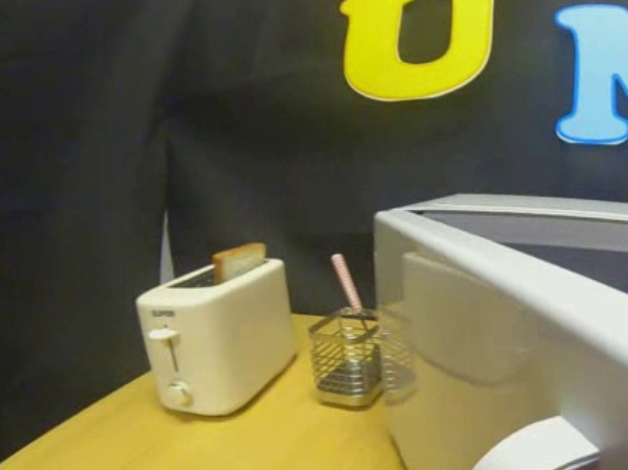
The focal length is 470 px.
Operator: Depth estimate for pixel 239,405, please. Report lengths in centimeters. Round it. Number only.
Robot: 54
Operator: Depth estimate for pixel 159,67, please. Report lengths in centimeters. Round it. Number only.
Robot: 101
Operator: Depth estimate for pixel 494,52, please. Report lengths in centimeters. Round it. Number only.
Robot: 70
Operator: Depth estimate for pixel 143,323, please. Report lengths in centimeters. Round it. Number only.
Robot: 53
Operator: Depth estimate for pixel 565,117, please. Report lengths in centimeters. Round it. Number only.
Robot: 64
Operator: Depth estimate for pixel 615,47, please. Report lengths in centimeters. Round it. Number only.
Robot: 58
